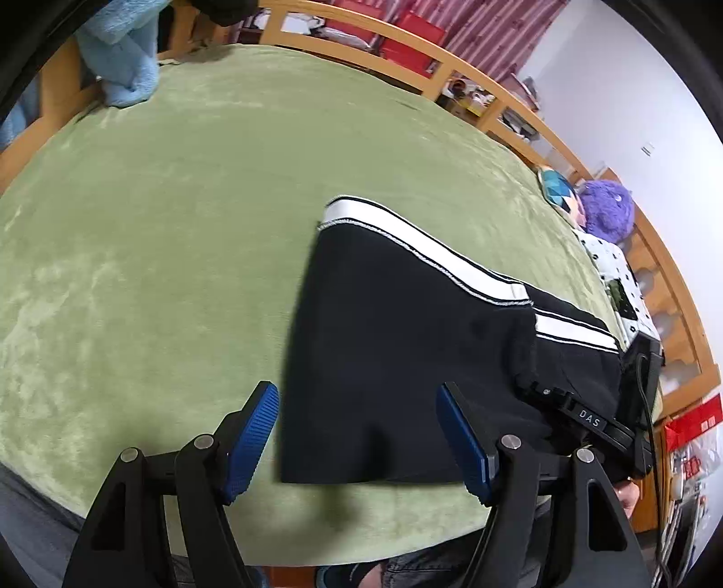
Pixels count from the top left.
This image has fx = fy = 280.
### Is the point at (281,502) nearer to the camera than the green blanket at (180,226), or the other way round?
the point at (281,502)

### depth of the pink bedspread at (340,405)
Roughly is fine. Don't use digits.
not in the image

